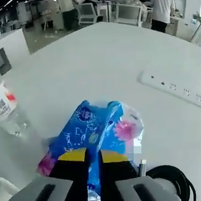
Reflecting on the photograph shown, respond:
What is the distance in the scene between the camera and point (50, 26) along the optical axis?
3.548 meters

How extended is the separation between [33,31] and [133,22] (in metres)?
3.937

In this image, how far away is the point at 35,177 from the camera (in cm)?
13.7

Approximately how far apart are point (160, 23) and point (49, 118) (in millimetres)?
2461

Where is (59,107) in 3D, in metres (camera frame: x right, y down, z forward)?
(-0.083, 0.013, 0.232)

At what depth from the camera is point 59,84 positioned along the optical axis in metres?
0.280

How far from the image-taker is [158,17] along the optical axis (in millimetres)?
1628

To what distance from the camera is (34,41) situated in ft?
9.299

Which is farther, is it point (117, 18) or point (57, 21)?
point (57, 21)

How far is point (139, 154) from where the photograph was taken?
16.4 centimetres

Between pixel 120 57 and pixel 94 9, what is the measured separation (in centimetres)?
244.4

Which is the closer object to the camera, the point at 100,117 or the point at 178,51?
the point at 100,117

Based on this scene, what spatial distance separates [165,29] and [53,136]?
2.511 m

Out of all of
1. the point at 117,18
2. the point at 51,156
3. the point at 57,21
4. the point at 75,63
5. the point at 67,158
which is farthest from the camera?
the point at 57,21

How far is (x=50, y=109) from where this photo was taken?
0.229 m

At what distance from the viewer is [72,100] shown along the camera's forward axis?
24.4 centimetres

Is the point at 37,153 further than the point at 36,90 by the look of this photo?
No

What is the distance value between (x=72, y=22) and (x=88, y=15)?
770mm

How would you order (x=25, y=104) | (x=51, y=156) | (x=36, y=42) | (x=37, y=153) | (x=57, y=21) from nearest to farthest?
(x=51, y=156)
(x=37, y=153)
(x=25, y=104)
(x=36, y=42)
(x=57, y=21)

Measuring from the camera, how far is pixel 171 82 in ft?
0.900

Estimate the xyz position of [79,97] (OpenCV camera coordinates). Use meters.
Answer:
(-0.044, -0.005, 0.247)

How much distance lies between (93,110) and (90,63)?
227 millimetres

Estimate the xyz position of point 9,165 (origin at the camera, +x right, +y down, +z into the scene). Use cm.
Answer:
(-16.0, 12.0, 14.1)
